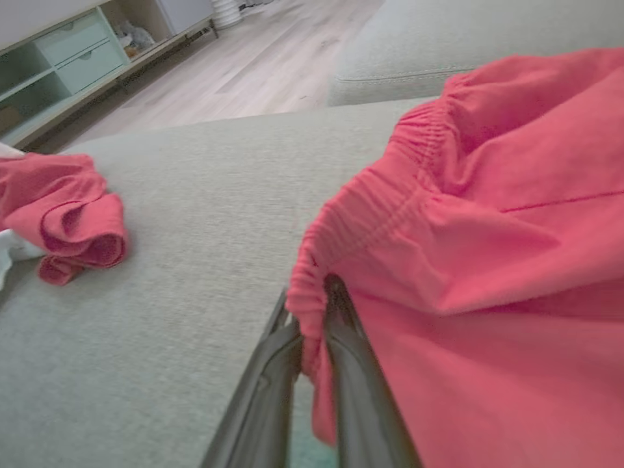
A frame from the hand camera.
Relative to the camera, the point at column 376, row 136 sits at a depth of 229 mm.
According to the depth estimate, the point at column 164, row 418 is 118 mm from the camera.
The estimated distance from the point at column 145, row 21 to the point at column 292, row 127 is 2684 mm.
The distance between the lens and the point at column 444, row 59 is 400 mm.
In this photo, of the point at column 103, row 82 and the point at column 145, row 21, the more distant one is the point at column 145, row 21.
